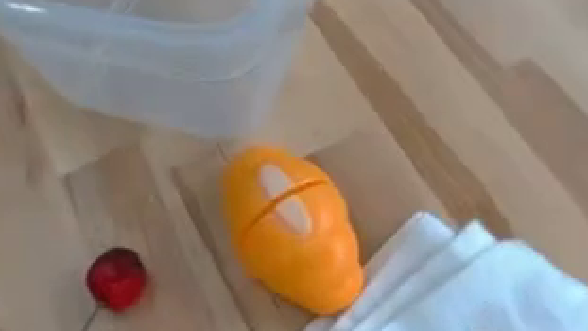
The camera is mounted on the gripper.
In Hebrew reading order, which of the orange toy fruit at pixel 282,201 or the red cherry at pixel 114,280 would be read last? The red cherry
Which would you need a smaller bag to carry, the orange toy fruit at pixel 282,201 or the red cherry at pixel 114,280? The red cherry
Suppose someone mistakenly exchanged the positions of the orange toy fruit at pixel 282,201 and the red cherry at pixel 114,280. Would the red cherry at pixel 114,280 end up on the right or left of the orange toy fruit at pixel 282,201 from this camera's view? Right
